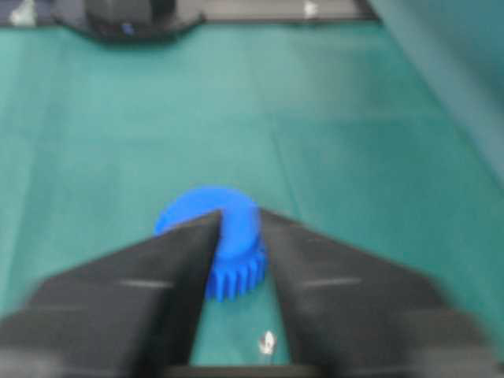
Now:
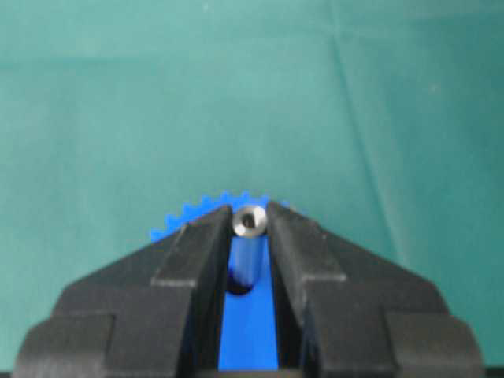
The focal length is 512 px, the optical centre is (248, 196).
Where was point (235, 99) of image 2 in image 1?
[217, 158]
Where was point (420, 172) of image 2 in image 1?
[320, 193]
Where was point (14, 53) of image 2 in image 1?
[95, 134]
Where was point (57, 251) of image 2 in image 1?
[113, 223]
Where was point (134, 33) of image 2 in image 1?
[162, 127]
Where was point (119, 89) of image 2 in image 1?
[152, 151]
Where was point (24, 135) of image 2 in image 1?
[98, 170]
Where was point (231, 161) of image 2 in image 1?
[213, 186]
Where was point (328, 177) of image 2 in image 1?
[268, 194]
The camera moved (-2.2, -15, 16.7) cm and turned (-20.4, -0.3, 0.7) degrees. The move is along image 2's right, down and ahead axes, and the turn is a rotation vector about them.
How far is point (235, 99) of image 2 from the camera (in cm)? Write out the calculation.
Same point in image 1: (217, 158)
Lens distortion: small
With the camera's turn undone = (217, 158) rotated by (20.4, 0.3, -0.7) degrees = (215, -38)
Disparity in y = -38 - 99 = -137 px
Pixels from centre = -38 - 196 = -234 px
Depth = (focal length · move down - pixels from centre · move ahead) / disparity = (512 · (-15) - (-234) · 16.7) / (-137) = (-7680 - (-3907.8)) / (-137) = -3772.2 / (-137) = 27.5 cm
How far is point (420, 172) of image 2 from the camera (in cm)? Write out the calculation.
Same point in image 1: (320, 193)
Lens distortion: small
With the camera's turn undone = (320, 193) rotated by (20.4, 0.3, -0.7) degrees = (327, 1)
Disparity in y = 1 - 172 = -171 px
Pixels from centre = 1 - 196 = -195 px
Depth = (focal length · move down - pixels from centre · move ahead) / disparity = (512 · (-15) - (-195) · 16.7) / (-171) = (-7680 - (-3256.5)) / (-171) = -4423.5 / (-171) = 25.9 cm
